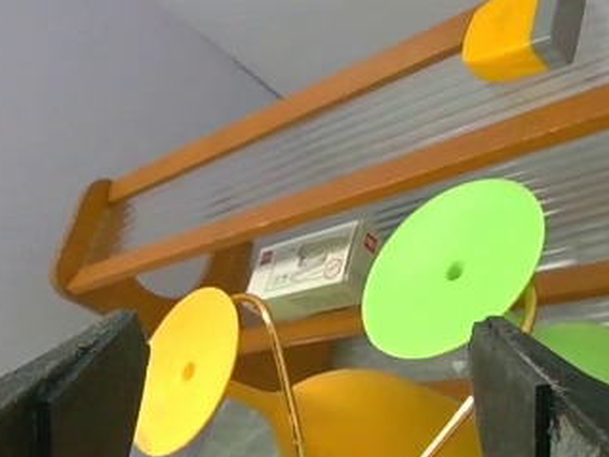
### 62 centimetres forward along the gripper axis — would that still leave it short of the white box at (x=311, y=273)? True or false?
False

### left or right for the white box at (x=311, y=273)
Left!

